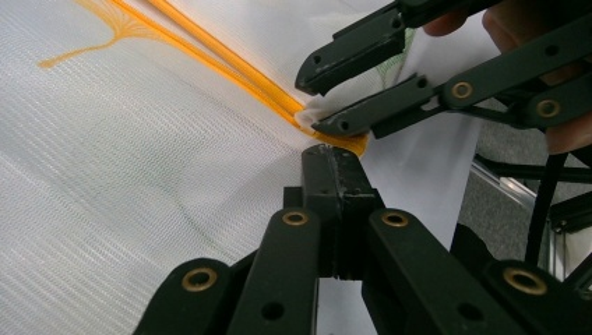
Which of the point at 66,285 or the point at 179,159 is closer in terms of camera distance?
the point at 66,285

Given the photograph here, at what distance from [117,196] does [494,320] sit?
9.4 cm

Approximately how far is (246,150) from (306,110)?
0.031 meters

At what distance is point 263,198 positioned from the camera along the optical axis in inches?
4.02

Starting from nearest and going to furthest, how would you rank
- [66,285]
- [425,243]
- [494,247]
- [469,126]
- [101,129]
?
1. [425,243]
2. [66,285]
3. [101,129]
4. [469,126]
5. [494,247]

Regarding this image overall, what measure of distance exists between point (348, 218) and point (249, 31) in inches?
4.18

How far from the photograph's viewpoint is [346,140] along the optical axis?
12.0 cm

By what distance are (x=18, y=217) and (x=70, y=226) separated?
0.039 feet

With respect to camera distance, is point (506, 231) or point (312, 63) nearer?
point (312, 63)

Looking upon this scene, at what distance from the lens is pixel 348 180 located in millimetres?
69

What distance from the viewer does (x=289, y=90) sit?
0.419 ft

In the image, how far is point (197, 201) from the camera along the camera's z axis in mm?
96

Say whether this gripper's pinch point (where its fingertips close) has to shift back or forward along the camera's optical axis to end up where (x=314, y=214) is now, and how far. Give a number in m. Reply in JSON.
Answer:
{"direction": "back", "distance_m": 0.055}

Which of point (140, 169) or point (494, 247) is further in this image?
point (494, 247)

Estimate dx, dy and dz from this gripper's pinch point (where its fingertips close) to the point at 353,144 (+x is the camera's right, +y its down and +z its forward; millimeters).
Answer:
(14, -17, 8)

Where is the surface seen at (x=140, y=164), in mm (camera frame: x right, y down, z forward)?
(-49, -1, 95)

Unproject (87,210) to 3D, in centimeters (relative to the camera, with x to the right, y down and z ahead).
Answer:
(-5.9, 1.2, 8.5)

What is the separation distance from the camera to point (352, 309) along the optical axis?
95mm

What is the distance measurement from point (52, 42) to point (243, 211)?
87mm

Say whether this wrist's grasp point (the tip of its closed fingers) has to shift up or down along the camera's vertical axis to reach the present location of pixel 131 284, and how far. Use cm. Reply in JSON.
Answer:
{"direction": "down", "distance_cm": 2.4}

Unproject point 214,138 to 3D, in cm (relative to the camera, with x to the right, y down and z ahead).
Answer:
(-2.9, -1.0, 10.7)

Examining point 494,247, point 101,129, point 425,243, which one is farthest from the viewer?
point 494,247

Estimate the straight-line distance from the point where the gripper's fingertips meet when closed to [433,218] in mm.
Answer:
48

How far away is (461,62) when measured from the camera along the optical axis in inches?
6.97

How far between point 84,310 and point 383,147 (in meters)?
0.114

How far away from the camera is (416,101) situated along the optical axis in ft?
0.321

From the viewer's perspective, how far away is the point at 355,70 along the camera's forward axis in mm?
110
